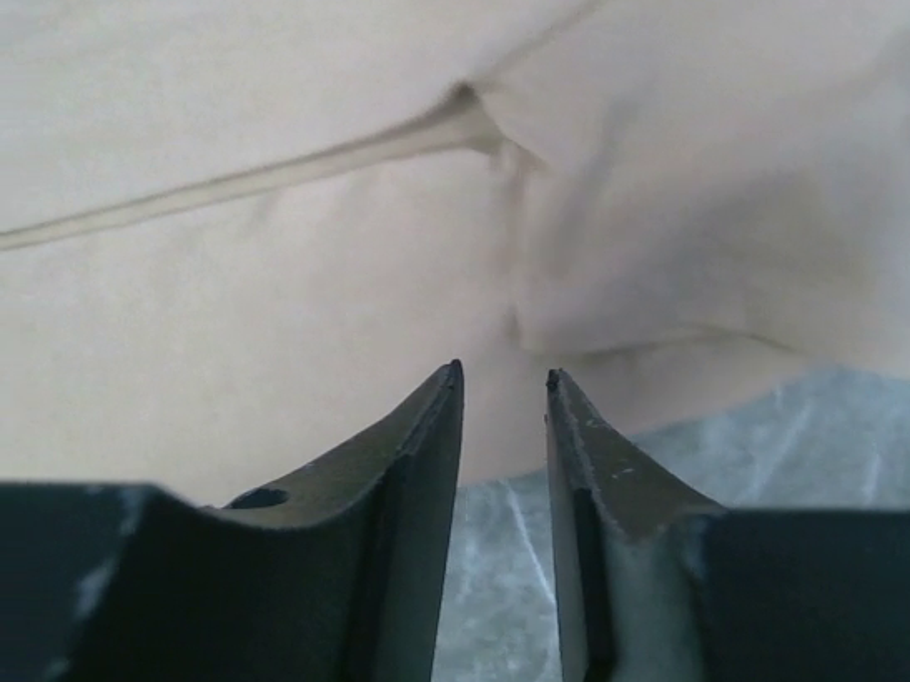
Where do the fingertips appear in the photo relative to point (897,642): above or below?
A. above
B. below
A.
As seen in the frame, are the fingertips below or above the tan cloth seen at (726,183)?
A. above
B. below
B.
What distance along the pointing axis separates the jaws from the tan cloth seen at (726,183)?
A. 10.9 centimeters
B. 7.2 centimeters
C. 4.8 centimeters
A.
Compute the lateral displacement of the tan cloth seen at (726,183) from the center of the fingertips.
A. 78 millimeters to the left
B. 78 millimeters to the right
B.
